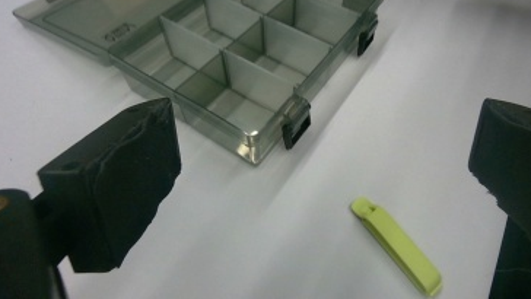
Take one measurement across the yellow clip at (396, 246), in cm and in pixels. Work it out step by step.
True size ~ 1.5 cm
Endpoints: (389, 253), (408, 236)
Size in the image = sqrt((408 - 389)**2 + (253 - 236)**2) = 25 px
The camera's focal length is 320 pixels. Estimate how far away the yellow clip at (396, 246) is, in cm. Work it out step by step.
Distance = focal length * true size / size in the image = 320 * 1.5 / 25 = 19.2 cm
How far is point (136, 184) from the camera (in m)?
0.066
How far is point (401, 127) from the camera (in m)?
0.249
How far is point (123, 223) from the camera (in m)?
0.062
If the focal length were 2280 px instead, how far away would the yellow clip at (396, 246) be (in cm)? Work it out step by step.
Distance = focal length * true size / size in the image = 2280 * 1.5 / 25 = 136.8 cm
